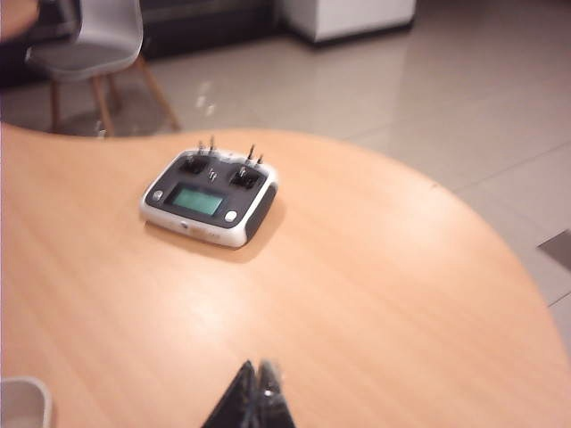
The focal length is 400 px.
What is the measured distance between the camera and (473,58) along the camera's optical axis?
10.092 ft

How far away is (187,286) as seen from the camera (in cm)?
51.1

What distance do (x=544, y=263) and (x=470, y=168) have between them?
0.622 meters

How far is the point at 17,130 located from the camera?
2.619 ft

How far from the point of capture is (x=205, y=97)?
260.0 centimetres

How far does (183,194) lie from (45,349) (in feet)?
0.807

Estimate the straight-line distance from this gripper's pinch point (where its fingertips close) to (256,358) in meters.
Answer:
0.364

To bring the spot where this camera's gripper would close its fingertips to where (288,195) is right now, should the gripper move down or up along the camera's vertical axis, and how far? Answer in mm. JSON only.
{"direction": "up", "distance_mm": 64}

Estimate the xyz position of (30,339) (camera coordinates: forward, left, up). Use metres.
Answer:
(0.457, 0.292, -0.142)

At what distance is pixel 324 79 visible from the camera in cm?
279.9

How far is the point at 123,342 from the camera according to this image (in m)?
0.453

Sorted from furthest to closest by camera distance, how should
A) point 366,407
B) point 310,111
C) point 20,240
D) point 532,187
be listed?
1. point 310,111
2. point 532,187
3. point 20,240
4. point 366,407

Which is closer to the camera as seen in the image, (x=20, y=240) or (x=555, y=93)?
(x=20, y=240)

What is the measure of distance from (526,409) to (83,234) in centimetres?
58.0

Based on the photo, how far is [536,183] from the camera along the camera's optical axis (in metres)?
1.939

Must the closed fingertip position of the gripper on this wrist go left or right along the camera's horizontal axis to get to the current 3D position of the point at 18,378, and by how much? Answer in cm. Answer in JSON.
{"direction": "left", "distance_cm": 24.0}

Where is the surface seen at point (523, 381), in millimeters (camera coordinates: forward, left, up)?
(418, -239, -173)

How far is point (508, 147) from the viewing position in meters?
2.166

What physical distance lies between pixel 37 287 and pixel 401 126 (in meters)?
2.142

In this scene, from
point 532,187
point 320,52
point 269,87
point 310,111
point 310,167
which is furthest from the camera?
point 320,52

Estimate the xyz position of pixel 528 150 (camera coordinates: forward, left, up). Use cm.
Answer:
(215.0, -125.4, 33.0)

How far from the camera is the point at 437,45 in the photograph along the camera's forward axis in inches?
129.35

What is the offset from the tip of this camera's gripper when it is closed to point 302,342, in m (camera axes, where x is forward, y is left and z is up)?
(0.356, -0.023, -0.108)

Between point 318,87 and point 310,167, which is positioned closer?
point 310,167

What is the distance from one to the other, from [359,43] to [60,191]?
312.6 cm

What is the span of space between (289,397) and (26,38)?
9.925 ft

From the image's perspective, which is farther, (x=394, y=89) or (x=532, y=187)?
(x=394, y=89)
